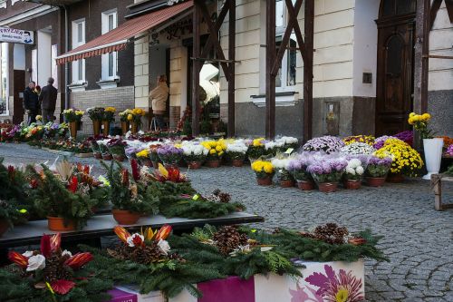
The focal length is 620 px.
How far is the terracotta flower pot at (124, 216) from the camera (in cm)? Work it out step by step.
Edges: (112, 214), (141, 217)
Physical size ≈ 18.3 cm
Size in the image = √((141 - 112)² + (217 - 214)²) = 29 px
Depth = focal length × physical size / size in the image = 620 × 18.3 / 29 = 391.2 cm
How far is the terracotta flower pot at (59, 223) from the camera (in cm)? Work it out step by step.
Edges: (47, 223), (75, 225)
Physical size ≈ 16.6 cm
Size in the image = √((75 - 47)² + (225 - 223)²) = 28 px
Depth = focal length × physical size / size in the image = 620 × 16.6 / 28 = 367.6 cm
